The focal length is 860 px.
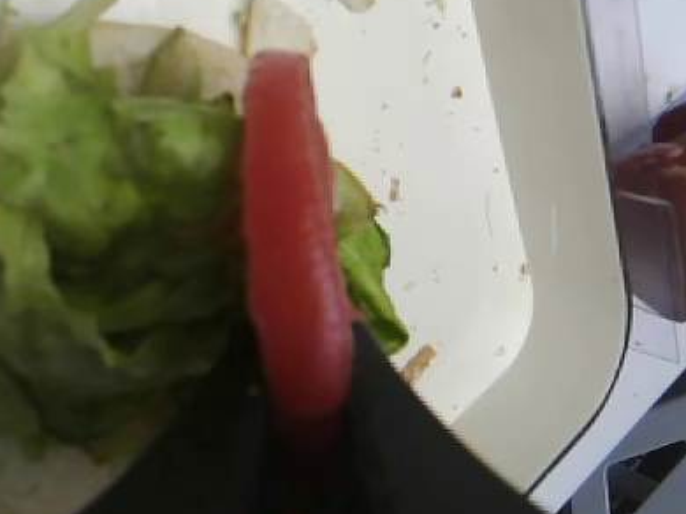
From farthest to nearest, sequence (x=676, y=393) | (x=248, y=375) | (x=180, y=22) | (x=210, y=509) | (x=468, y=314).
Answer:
(x=676, y=393) → (x=468, y=314) → (x=180, y=22) → (x=248, y=375) → (x=210, y=509)

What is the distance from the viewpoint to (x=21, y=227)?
4.18 inches

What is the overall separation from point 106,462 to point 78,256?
0.045 metres

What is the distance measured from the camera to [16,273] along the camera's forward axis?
0.347 ft

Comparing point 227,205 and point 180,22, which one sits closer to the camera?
point 227,205

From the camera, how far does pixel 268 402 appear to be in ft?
0.317

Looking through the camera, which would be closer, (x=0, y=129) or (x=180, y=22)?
(x=0, y=129)

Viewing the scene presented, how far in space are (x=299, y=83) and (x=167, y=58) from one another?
0.096 feet

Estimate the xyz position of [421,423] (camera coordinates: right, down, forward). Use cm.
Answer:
(0.8, 1.7, 9.0)

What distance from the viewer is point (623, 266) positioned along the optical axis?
0.229 meters

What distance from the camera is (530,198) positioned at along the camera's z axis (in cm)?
22.8

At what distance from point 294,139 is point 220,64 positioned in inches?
1.74

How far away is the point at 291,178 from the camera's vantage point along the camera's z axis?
10.3 centimetres

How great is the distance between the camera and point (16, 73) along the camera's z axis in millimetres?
106

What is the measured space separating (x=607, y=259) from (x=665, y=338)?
0.038 meters

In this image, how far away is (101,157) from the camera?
0.350ft

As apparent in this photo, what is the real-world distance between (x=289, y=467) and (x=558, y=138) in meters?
0.136

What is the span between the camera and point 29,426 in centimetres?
12.4

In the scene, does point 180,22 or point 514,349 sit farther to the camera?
point 514,349

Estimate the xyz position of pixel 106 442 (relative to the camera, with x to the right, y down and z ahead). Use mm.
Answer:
(-36, 28, 133)

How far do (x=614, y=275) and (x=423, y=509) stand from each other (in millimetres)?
170

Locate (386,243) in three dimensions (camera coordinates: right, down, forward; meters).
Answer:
(0.008, -0.003, 0.170)

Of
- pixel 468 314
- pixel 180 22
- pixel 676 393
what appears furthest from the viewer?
pixel 676 393
